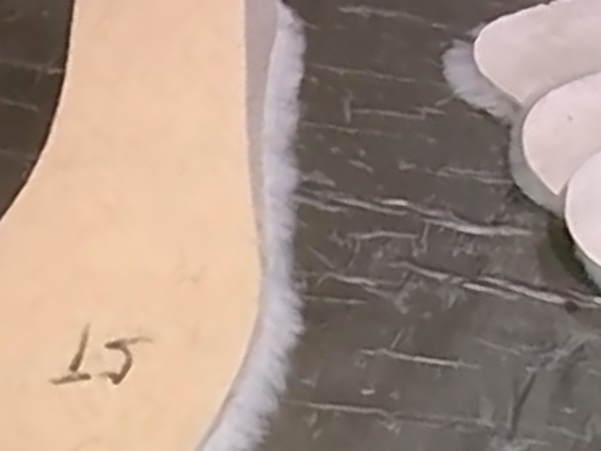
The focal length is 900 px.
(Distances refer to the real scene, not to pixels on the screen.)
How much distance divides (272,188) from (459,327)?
9.0 centimetres

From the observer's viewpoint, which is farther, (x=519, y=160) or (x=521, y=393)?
(x=519, y=160)

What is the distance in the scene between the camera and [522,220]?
0.371m

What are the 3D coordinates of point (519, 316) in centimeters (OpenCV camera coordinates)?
(8.5, 3.5, 34.4)

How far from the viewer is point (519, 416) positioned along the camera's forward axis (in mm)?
319

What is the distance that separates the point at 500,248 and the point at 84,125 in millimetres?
170

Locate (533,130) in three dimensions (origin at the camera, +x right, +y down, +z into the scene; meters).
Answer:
(0.100, -0.041, 0.379)

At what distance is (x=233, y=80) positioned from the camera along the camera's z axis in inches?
13.54

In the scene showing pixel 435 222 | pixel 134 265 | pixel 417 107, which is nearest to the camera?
pixel 134 265

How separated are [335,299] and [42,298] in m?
0.107

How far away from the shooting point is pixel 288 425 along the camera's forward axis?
12.32 inches

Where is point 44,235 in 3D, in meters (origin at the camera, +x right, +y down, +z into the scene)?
(-0.086, 0.003, 0.310)

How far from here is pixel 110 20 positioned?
348 millimetres

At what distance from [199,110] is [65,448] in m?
0.131

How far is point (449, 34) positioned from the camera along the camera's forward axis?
0.433m

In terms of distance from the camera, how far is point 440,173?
383 millimetres

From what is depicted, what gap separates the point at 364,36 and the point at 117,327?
20.5 centimetres

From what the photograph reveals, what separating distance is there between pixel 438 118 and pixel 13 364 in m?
0.212

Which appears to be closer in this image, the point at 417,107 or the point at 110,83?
the point at 110,83

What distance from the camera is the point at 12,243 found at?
307 mm

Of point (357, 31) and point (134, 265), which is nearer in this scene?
point (134, 265)

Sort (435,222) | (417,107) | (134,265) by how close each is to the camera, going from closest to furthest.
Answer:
(134,265) < (435,222) < (417,107)

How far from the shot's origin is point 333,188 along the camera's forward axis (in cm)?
37.5
